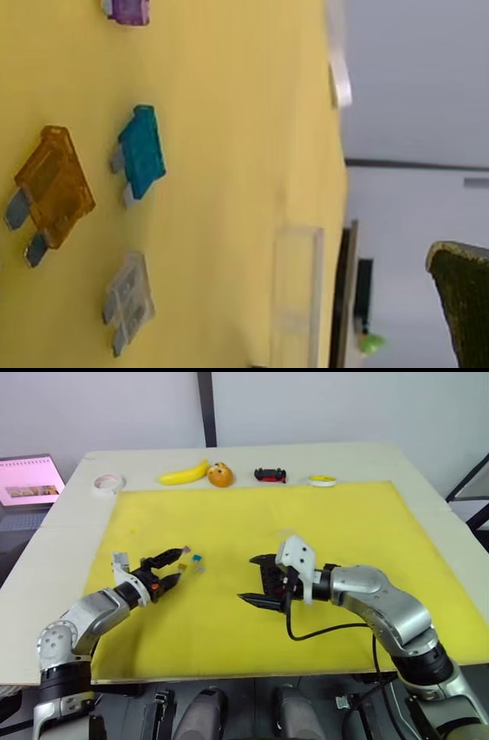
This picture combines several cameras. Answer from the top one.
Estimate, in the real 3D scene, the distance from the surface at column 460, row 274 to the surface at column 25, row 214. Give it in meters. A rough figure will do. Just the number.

0.07

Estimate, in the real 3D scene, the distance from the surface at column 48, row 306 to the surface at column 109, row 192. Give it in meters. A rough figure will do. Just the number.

0.04

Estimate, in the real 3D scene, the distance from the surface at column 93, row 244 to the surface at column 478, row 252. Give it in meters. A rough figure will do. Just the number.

0.08

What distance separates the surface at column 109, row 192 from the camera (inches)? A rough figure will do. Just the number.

6

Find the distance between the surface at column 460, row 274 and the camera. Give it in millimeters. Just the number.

96

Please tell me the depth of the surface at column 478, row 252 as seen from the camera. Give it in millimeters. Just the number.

96

